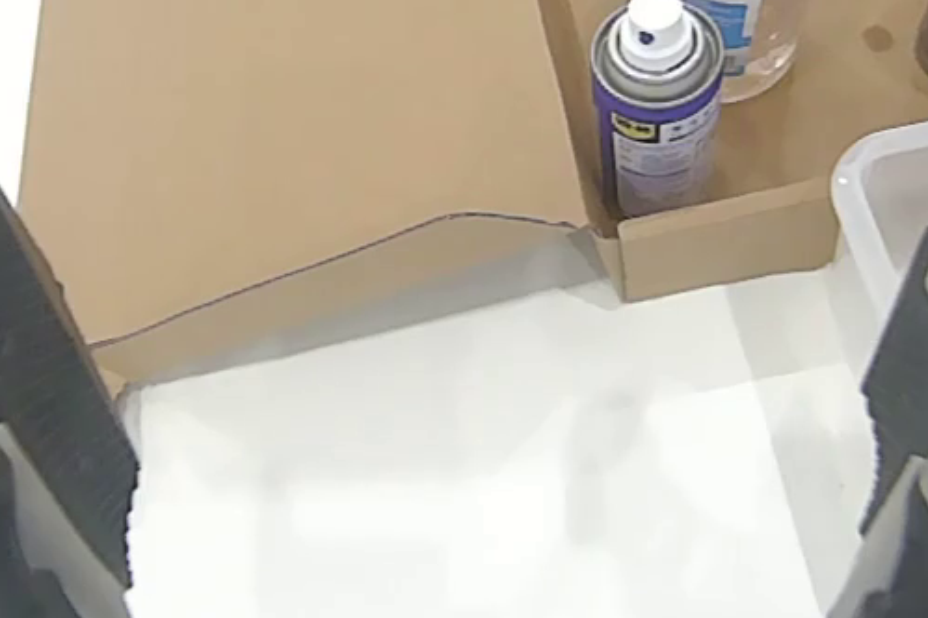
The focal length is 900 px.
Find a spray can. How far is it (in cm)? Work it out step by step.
Location: (653, 54)
Edges: (596, 103), (718, 103)
Size in the image = 718 - 596 = 122 px
Actual size ≈ 4.1 cm
Distance = focal length * actual size / size in the image = 900 * 4.1 / 122 = 30.2 cm
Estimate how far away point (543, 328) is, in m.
0.358
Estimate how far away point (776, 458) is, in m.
0.320
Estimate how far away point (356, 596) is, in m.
0.325
